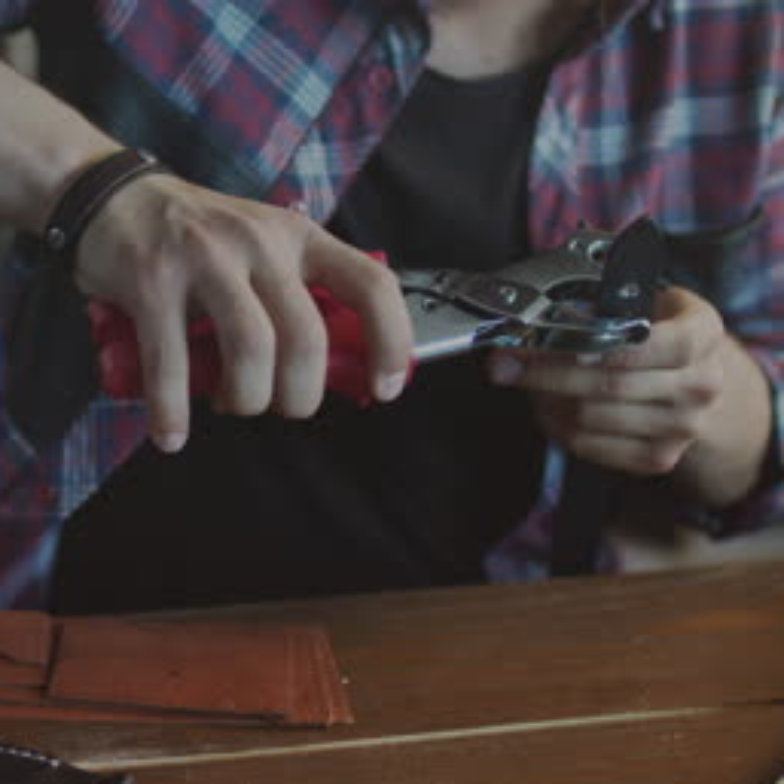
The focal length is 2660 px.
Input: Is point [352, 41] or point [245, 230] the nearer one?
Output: point [245, 230]
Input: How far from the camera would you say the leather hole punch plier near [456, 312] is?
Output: roughly 43.2 inches
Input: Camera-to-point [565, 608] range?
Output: roughly 44.7 inches
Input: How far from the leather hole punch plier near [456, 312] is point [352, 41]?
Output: roughly 9.2 inches
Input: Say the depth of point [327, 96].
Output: roughly 50.7 inches
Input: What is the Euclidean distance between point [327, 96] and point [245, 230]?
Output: roughly 10.8 inches
